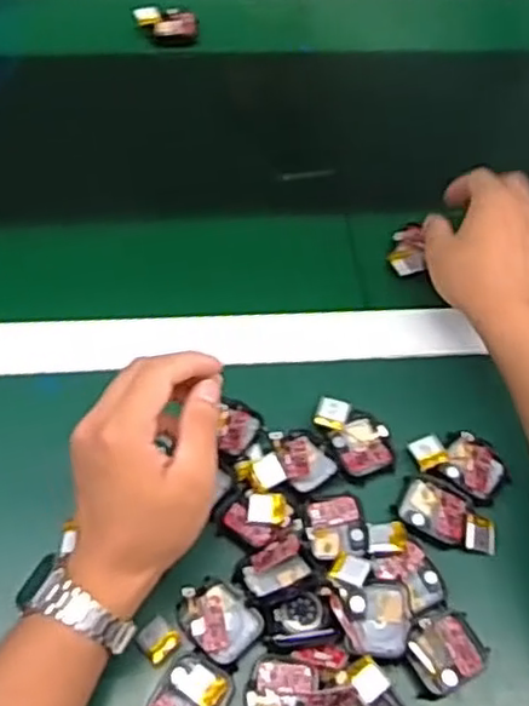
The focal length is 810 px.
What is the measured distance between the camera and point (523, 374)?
475mm

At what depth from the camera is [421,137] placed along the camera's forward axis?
1.000 m

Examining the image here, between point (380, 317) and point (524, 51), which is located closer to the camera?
point (380, 317)

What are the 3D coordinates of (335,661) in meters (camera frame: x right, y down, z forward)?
(0.039, 0.169, 0.445)

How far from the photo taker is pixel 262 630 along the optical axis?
45.9 cm

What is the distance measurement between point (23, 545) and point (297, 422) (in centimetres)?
18.6

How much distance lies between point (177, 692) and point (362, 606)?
0.114 m

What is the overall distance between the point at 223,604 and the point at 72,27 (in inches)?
23.80

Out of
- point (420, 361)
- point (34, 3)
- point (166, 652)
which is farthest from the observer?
point (34, 3)

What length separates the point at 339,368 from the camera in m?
0.561

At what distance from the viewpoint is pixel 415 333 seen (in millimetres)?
559

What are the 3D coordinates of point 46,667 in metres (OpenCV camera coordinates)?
(-0.105, 0.151, 0.389)

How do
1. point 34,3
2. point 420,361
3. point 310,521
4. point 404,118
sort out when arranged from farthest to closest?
point 404,118
point 34,3
point 420,361
point 310,521

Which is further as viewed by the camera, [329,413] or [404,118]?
[404,118]

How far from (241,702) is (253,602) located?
53 mm

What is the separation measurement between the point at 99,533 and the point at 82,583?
2.6cm

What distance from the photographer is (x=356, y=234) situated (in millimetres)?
629

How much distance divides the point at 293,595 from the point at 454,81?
0.714 meters

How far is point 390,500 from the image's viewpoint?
506 mm

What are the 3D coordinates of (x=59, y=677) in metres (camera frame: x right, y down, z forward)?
(-0.099, 0.156, 0.390)

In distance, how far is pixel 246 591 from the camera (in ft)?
1.535

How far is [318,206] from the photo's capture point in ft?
3.388

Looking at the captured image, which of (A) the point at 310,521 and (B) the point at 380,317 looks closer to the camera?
(A) the point at 310,521
